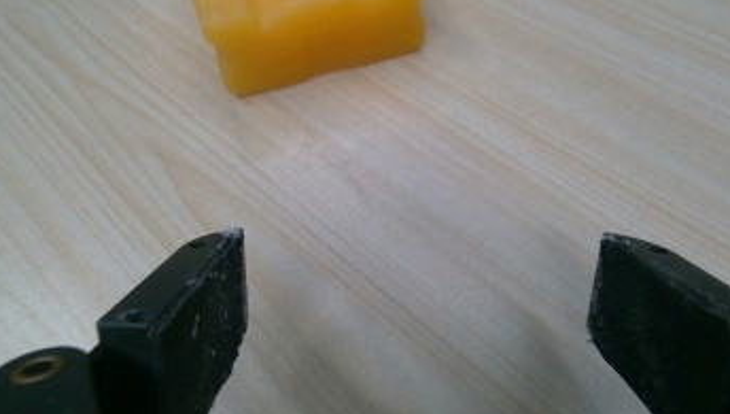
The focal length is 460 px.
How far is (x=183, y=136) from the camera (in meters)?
0.15

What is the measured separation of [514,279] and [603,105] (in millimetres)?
70

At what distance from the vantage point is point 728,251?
123mm

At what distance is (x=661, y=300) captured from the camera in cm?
7.2

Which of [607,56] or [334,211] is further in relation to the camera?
[607,56]

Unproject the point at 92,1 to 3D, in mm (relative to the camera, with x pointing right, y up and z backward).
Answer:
(-107, 81, -184)

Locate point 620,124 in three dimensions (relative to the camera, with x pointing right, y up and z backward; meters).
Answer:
(0.081, 0.026, -0.145)

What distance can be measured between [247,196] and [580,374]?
0.10 meters

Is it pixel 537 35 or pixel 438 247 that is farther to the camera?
pixel 537 35

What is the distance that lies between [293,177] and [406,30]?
0.203ft

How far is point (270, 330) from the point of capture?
11.8 centimetres

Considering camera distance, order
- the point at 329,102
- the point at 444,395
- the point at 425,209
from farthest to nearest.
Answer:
1. the point at 329,102
2. the point at 425,209
3. the point at 444,395

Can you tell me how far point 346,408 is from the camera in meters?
0.11

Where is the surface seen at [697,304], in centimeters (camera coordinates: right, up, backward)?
(4.8, -1.4, -6.5)

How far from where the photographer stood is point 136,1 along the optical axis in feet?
0.60

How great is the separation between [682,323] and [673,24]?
0.14 m

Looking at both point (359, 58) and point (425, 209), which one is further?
point (359, 58)

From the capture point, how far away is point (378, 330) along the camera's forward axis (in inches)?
4.59

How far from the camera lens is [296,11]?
5.31 inches

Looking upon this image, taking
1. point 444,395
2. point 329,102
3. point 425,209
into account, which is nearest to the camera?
point 444,395

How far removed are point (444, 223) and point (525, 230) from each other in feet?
0.07

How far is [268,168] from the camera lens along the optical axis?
142 millimetres

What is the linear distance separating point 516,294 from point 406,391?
0.126ft
